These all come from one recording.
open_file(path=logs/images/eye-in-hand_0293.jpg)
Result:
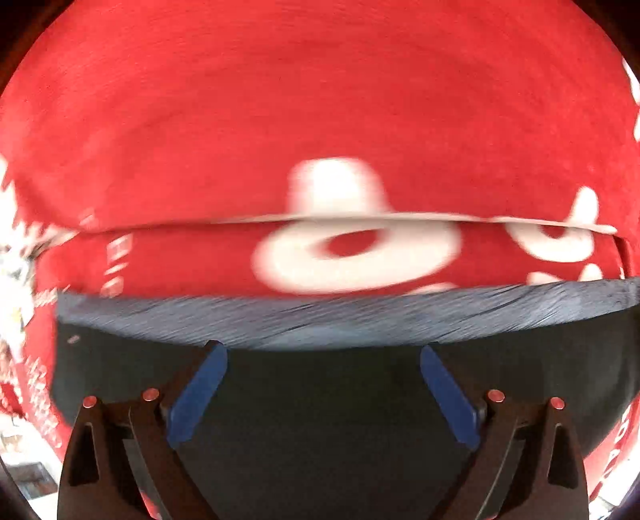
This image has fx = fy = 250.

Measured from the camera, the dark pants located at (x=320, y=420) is 125 millimeters away.
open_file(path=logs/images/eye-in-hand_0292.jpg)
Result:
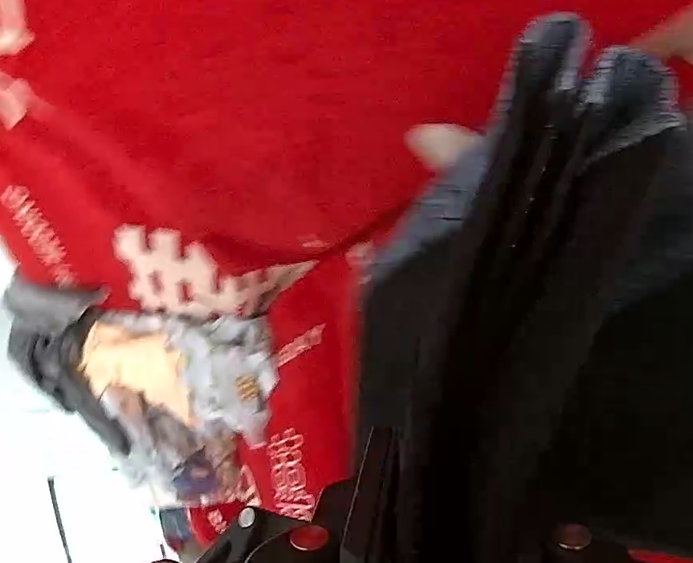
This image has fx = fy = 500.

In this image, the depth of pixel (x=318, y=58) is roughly 257 millimeters.
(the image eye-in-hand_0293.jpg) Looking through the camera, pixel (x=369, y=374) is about 135 millimeters away.
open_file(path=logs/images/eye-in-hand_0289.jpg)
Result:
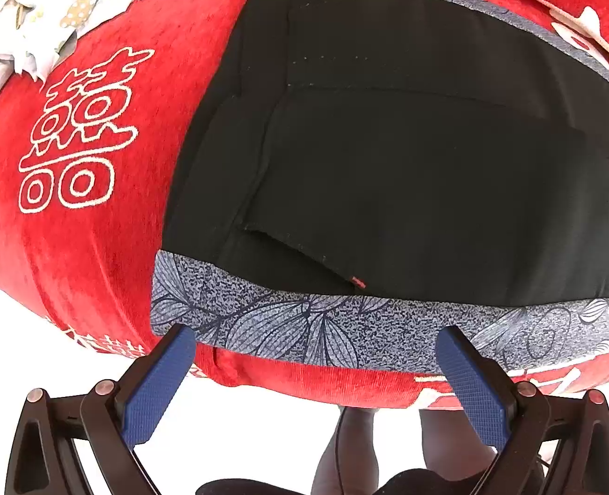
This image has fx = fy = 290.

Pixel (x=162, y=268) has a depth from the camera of 166 millimeters.
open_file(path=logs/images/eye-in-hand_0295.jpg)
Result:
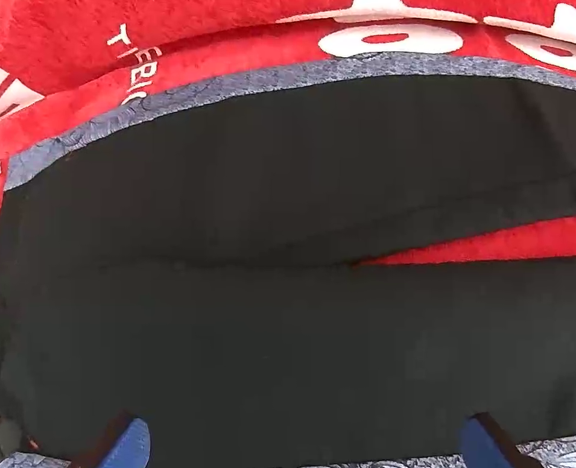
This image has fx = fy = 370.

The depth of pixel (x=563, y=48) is 289 millimeters.
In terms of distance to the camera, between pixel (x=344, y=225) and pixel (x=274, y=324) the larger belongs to pixel (x=344, y=225).
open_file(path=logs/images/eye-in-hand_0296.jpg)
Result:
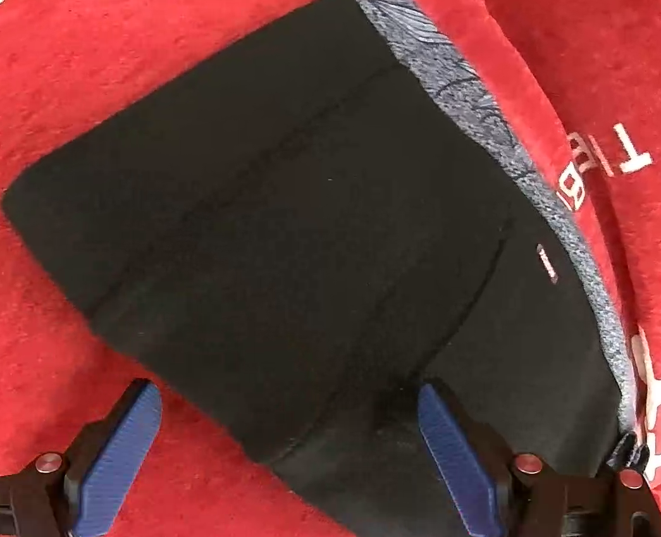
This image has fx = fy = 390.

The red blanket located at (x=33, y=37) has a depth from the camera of 83 millimeters.
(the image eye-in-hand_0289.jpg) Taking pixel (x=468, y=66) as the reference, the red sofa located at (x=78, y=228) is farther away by 25 millimeters.
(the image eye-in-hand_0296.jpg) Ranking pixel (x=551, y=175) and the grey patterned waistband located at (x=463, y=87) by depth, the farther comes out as pixel (x=551, y=175).
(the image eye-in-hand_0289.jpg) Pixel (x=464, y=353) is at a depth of 83 millimeters.
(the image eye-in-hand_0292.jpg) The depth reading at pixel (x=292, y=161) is 361 millimeters.
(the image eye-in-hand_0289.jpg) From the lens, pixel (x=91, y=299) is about 206 millimeters away.
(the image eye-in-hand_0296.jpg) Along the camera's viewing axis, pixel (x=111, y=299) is 94 millimeters out.
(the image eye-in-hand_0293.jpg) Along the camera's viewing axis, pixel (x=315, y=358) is 143 millimeters out.
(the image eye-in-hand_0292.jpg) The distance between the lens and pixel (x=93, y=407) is 963 millimeters.
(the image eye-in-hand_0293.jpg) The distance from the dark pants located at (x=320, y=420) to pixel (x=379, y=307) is 76 millimeters.
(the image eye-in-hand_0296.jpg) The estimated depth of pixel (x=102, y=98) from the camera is 100 millimeters.
